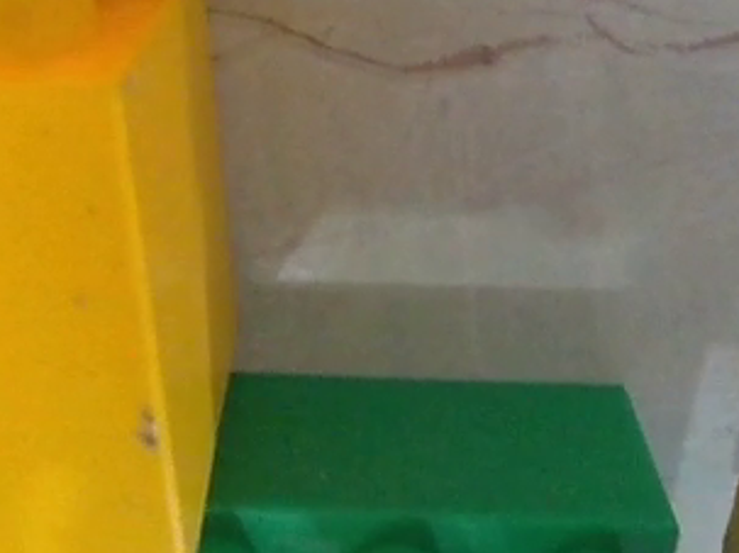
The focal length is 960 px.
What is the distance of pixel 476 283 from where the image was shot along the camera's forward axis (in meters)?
0.094

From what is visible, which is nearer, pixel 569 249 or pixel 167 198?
pixel 167 198

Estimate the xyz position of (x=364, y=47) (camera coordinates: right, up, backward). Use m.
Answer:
(0.000, 0.020, -0.081)

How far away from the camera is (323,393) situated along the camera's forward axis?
0.097 metres

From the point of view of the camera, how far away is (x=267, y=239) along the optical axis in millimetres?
91

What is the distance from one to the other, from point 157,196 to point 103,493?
2.0 centimetres

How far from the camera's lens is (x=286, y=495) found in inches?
3.30

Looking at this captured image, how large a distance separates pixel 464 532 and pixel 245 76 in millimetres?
43

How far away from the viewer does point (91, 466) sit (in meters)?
0.063

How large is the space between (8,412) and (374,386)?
1.72 inches

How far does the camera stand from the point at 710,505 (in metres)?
0.109

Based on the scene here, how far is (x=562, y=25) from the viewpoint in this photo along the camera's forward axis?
3.17 inches

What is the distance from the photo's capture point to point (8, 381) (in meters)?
0.060

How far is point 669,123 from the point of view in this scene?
0.280 ft

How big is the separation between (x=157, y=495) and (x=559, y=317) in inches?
1.83

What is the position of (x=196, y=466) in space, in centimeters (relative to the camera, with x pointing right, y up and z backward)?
(-1.3, -1.4, -7.2)

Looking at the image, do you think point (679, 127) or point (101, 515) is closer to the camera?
point (101, 515)

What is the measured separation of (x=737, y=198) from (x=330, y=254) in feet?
0.124

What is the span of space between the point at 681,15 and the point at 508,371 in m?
0.039

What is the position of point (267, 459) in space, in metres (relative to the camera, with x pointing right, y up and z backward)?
(-0.009, -0.016, -0.088)

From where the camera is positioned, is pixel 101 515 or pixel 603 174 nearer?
pixel 101 515
